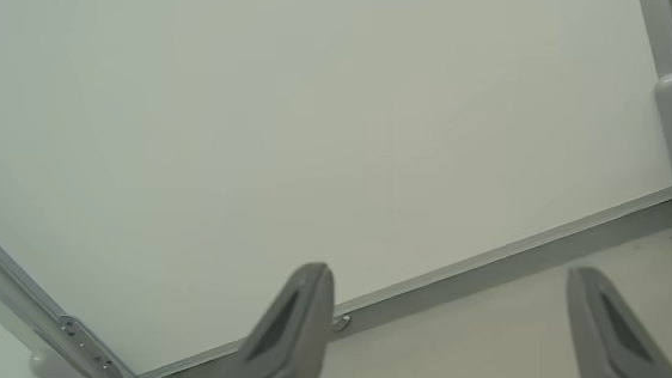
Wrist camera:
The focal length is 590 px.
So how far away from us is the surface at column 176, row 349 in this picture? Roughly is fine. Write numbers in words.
Ninety-eight centimetres.

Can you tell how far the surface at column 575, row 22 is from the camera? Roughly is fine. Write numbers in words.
Sixty-five centimetres.

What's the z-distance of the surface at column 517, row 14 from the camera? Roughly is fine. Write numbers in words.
Sixty-six centimetres.

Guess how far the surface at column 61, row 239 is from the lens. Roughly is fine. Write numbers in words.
Ninety centimetres.

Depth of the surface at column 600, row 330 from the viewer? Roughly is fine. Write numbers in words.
Nine centimetres.

